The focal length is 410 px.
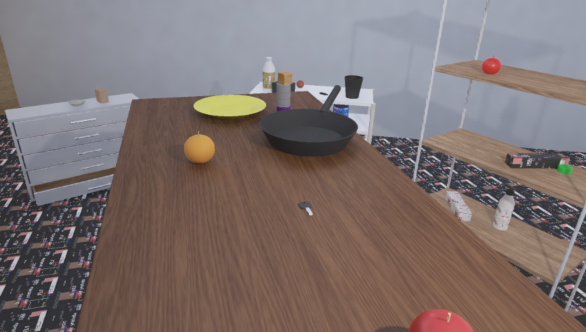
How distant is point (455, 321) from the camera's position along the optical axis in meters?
0.41

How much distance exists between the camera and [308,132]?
3.449ft

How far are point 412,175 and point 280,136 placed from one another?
6.442ft

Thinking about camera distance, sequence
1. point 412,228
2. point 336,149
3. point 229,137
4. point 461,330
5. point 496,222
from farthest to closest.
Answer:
point 496,222
point 229,137
point 336,149
point 412,228
point 461,330

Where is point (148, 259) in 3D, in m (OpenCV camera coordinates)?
(-0.206, 0.134, 0.581)

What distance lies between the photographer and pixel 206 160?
33.85 inches

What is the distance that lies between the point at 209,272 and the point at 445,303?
0.31 metres

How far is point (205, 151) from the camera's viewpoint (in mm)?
845

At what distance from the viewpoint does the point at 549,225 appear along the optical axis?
2.26m

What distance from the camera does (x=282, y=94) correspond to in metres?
1.15

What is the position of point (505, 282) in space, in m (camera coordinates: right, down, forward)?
(0.292, 0.160, 0.559)

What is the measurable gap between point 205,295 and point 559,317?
1.455 feet

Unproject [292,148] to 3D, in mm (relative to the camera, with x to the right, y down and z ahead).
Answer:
(-1, -39, 910)

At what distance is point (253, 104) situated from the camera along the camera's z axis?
1.23 meters

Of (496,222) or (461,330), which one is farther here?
(496,222)

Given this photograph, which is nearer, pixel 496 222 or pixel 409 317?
pixel 409 317

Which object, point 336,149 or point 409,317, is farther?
point 336,149

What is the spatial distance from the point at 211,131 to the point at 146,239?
46.9 cm

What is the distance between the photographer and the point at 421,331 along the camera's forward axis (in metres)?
0.41

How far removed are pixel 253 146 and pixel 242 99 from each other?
34.6 cm

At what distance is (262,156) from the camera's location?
36.05 inches

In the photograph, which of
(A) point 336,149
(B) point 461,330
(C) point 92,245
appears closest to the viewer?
(B) point 461,330

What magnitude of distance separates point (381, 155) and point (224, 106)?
523 mm
